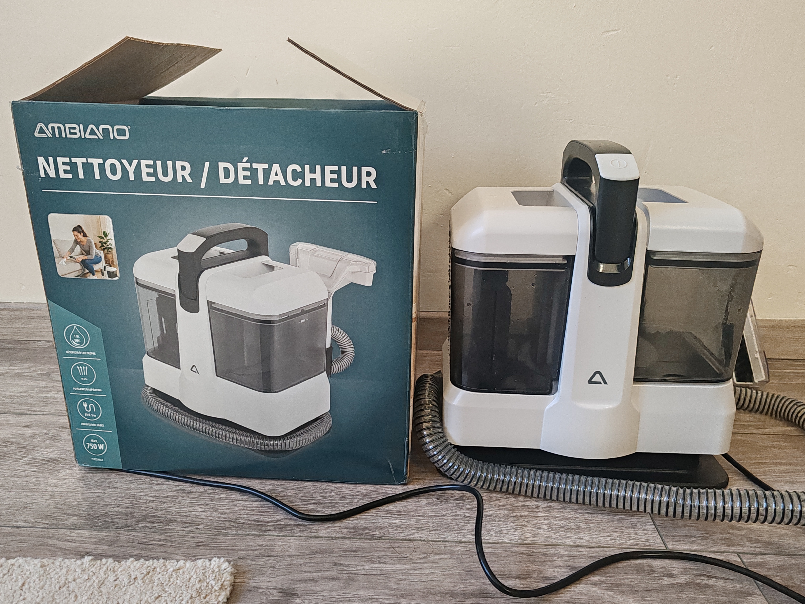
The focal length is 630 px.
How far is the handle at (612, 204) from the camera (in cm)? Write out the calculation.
Edge pixels: (611, 141), (598, 261)
Real size ~ 13.2 cm
Size in the image = sqrt((611 - 598)**2 + (261 - 141)**2) = 121 px
Distance from the camera = focal length * real size / size in the image = 630 * 13.2 / 121 = 68.7 cm
